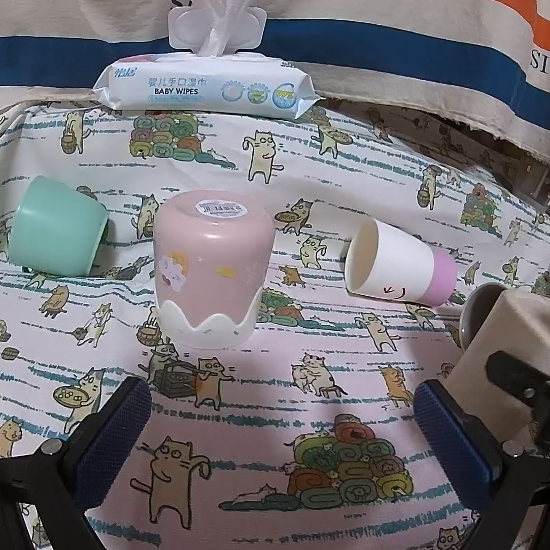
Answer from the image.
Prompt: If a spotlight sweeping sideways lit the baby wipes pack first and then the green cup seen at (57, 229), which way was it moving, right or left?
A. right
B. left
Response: B

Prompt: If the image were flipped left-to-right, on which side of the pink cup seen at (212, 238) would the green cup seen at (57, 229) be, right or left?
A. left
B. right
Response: B

